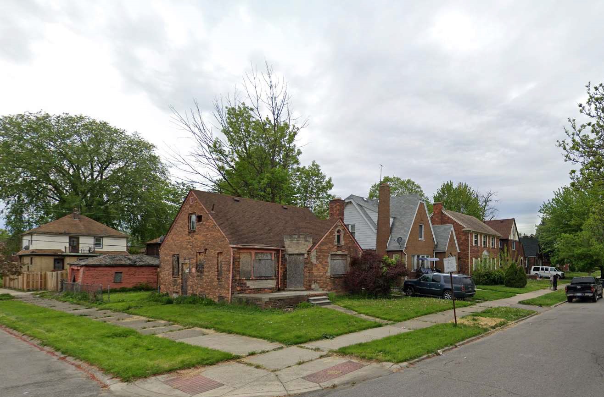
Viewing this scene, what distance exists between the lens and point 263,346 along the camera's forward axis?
11836 millimetres

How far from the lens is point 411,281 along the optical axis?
25.3 meters

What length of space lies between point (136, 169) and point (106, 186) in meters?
4.14

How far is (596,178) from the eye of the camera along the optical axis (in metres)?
14.7

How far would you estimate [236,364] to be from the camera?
9.98 metres

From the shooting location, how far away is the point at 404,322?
51.4ft

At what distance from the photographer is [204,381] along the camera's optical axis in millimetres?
8711

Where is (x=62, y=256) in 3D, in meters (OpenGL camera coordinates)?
(-24.78, -6.01, -41.56)

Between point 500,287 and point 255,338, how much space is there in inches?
1067

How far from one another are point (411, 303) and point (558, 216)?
129ft

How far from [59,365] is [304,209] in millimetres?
20101

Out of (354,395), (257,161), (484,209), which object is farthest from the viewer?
(484,209)

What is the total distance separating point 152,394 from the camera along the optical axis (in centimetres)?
802

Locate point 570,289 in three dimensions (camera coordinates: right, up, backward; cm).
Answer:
(1724, -587, -2575)

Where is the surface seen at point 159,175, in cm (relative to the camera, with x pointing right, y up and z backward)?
(-1946, 311, -5500)

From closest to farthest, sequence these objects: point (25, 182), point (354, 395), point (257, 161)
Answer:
point (354, 395)
point (257, 161)
point (25, 182)

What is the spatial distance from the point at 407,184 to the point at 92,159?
46.5 meters

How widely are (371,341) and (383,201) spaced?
62.0ft

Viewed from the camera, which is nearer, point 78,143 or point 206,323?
point 206,323

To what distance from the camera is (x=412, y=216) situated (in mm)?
33281

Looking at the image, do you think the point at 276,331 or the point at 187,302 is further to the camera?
the point at 187,302

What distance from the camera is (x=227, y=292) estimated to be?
19781 millimetres

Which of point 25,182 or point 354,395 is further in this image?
point 25,182
